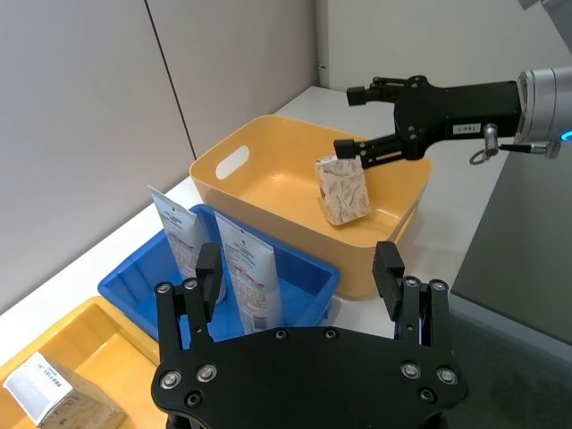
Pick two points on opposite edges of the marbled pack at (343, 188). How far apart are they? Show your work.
Real size ≈ 6.8 cm
Edge pixels: (320, 194), (366, 184)
Apparent size = sqrt((366 - 320)^2 + (194 - 184)^2) = 47 px
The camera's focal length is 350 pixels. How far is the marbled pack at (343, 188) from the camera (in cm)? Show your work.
Depth = focal length * real size / apparent size = 350 * 6.8 / 47 = 50.6 cm
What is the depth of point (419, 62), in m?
0.804
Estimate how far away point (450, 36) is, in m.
0.733
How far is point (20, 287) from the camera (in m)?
0.490
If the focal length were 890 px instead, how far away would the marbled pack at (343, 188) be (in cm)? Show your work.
Depth = focal length * real size / apparent size = 890 * 6.8 / 47 = 128.8 cm
